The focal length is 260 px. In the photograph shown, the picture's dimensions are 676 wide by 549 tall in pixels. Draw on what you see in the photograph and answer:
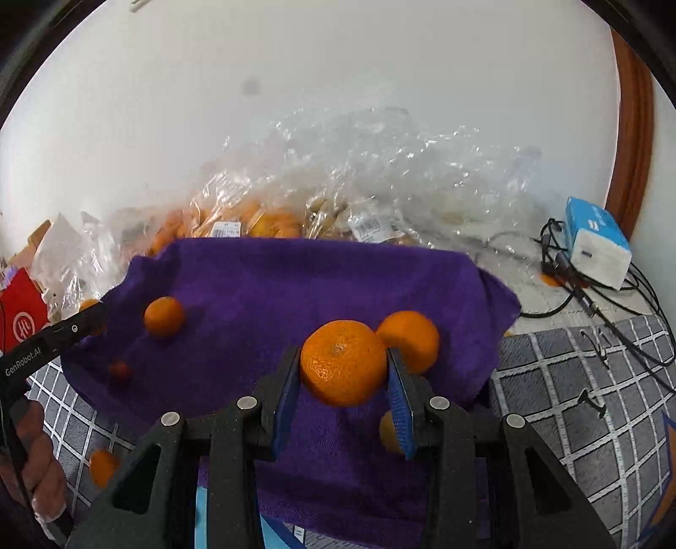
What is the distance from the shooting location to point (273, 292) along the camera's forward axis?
0.236m

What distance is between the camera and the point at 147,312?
18.7 centimetres

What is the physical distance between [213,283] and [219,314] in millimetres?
51

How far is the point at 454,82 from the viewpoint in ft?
0.775

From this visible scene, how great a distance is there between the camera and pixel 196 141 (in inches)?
12.43

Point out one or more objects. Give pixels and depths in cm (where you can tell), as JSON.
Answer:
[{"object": "blue-and-white box", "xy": [596, 247]}, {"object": "grey checked cloth", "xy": [592, 380]}, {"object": "dimpled mandarin", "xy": [343, 362], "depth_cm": 10.0}]

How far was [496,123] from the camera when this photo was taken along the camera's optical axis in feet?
0.852

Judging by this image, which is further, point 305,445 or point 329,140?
point 329,140

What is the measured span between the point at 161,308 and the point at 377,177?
10.13 inches

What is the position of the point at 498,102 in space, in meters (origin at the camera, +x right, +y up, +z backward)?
(0.211, 0.250, -0.239)

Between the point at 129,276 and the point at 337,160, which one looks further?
the point at 337,160

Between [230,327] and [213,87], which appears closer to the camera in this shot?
[230,327]

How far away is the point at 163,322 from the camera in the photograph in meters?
0.187

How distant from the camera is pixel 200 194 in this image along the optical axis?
30.4 cm

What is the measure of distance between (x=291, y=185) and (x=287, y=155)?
41 millimetres

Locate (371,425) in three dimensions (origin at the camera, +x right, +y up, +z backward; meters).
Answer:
(0.017, -0.082, -0.139)

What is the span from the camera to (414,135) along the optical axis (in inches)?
10.09

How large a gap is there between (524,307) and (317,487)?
8.60 inches
